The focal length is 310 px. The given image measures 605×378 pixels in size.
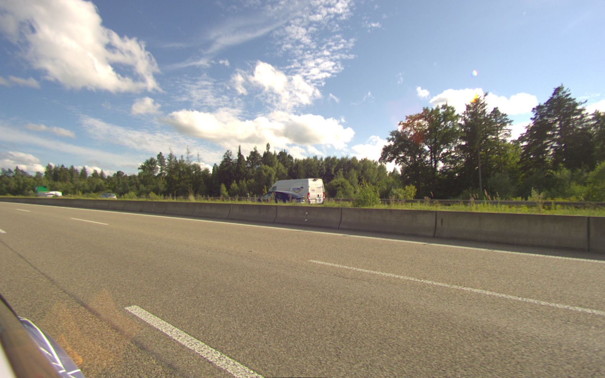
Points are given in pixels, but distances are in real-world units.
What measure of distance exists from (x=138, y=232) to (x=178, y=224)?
3.05 meters

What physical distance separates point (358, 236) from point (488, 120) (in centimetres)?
6701

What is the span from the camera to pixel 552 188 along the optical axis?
48.8 m

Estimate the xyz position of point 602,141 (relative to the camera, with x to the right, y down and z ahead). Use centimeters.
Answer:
(6657, -975, 6866)

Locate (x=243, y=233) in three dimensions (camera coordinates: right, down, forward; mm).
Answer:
(-1889, 1545, 11004)

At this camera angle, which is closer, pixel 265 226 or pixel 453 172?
pixel 265 226

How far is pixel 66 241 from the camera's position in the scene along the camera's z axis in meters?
9.69

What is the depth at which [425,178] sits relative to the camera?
223 ft

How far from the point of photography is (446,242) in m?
8.88

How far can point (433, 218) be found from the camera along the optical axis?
9.79 meters

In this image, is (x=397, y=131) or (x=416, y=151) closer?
(x=416, y=151)

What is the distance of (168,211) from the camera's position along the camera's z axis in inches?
822

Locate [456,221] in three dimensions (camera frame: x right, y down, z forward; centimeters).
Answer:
(470, 97, 934)

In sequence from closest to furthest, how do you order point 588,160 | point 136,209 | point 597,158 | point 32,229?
point 32,229 < point 136,209 < point 588,160 < point 597,158

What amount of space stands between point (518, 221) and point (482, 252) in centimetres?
183

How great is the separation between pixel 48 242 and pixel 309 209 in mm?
8870

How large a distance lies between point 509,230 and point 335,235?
488cm

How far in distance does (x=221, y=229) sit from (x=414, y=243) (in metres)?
7.09

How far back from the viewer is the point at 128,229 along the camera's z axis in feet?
41.3

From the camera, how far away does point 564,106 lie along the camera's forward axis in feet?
179

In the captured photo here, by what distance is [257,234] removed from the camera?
1081 centimetres

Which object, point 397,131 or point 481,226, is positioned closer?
point 481,226

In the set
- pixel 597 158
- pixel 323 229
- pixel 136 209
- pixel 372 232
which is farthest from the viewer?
pixel 597 158
